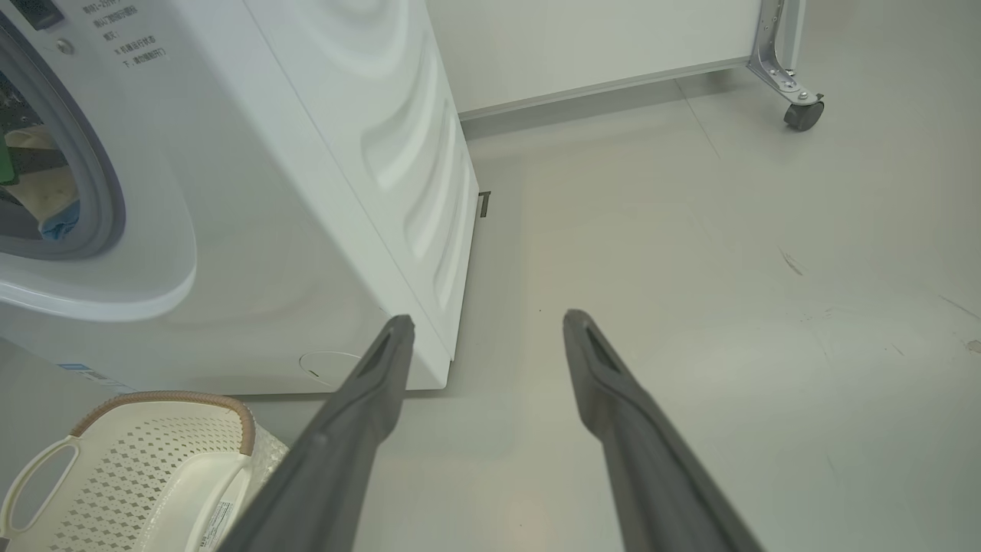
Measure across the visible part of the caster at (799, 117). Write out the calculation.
Real size ≈ 6.1 cm
Opposite edges: (784, 120), (821, 114)
Size in pixels = √((821 − 784)² + (120 − 114)²) = 37 px
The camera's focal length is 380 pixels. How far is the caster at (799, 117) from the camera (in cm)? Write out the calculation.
Depth = focal length × real size / size in pixels = 380 × 6.1 / 37 = 62.6 cm
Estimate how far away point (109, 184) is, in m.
0.28
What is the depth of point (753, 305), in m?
0.47
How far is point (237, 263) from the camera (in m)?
0.31
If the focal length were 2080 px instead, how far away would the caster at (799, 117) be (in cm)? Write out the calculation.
Depth = focal length × real size / size in pixels = 2080 × 6.1 / 37 = 342.9 cm
